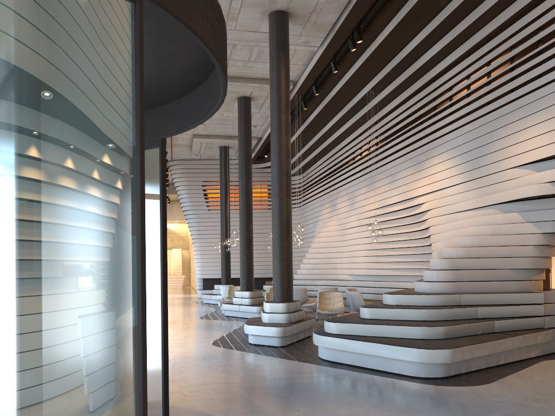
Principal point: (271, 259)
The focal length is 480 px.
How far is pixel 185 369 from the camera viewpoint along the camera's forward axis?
633cm

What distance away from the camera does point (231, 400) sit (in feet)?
15.9

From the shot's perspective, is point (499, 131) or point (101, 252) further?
point (499, 131)

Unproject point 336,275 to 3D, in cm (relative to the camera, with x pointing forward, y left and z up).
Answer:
(1557, -210, -53)

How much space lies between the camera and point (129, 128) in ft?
6.05

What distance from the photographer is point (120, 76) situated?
182 centimetres

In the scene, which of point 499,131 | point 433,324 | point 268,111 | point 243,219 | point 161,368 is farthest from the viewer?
point 268,111

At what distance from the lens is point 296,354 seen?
7.35m

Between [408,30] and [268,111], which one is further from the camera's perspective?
[268,111]

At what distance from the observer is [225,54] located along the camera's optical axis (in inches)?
109

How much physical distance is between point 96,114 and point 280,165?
7.03 meters

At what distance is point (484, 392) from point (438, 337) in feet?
4.14

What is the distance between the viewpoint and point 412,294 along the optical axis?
7095 millimetres

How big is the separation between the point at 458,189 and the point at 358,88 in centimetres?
428

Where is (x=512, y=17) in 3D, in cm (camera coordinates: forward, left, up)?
(754, -380, 382)

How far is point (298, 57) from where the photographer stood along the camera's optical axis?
1093 cm

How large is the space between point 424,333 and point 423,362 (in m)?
0.69

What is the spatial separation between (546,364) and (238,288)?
33.1 feet

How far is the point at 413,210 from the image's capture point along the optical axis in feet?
36.4

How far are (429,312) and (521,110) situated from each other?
141 inches

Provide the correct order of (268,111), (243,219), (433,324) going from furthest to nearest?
(268,111)
(243,219)
(433,324)

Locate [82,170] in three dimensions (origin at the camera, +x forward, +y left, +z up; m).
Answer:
(1.69, 0.67, 0.32)

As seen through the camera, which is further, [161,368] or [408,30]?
[408,30]
